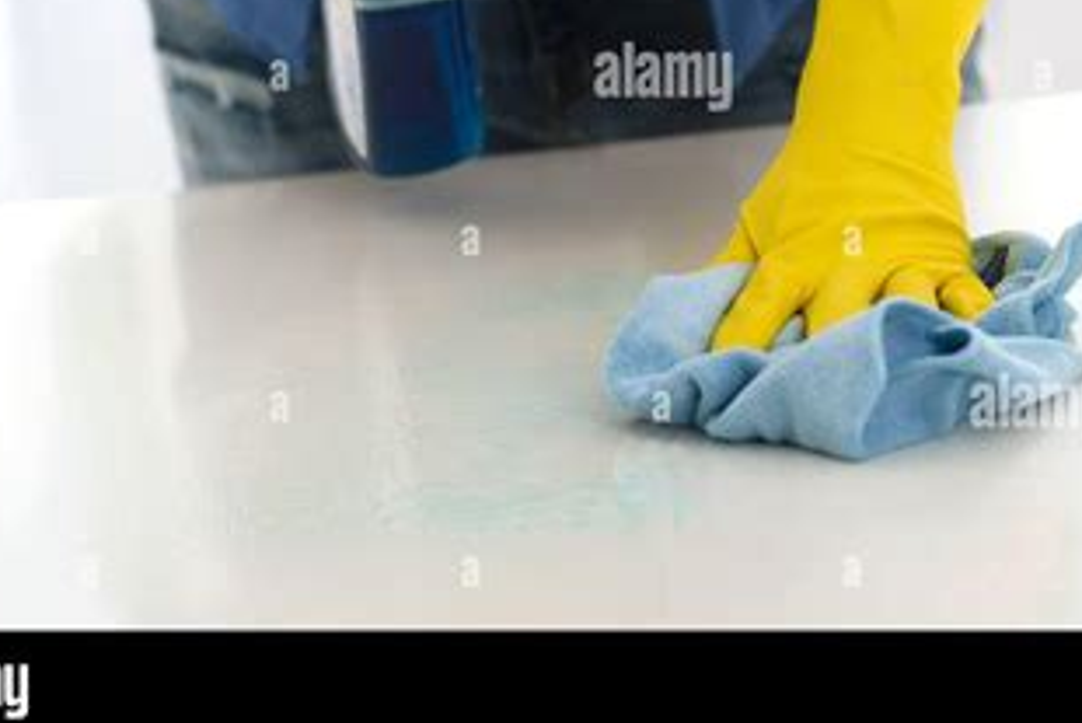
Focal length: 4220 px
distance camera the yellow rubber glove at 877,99 around 6.0 feet
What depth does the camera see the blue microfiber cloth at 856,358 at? around 5.4 feet
